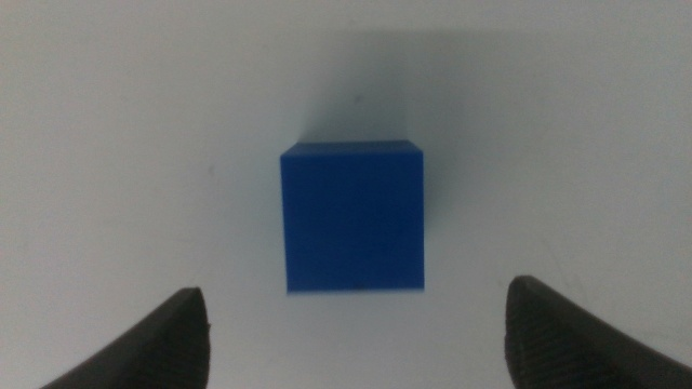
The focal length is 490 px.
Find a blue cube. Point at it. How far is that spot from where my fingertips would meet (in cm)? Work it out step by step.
Where the fingertips would meet: pixel (366, 314), depth: about 11.9 cm
Blue cube: pixel (354, 216), depth: about 17.0 cm
Ahead = object depth - fingertip depth = 17.0 - 11.9 = 5.1 cm
Right of the fingertips: about -0.3 cm
Down from the fingertips: about -2.2 cm
Total distance = sqrt(ahead^2 + right^2 + down^2) = sqrt(5.1^2 + (-0.3)^2 + (-2.2)^2) = 5.6 cm
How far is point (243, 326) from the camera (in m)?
0.233
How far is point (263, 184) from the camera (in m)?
0.222
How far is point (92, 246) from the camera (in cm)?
22.7
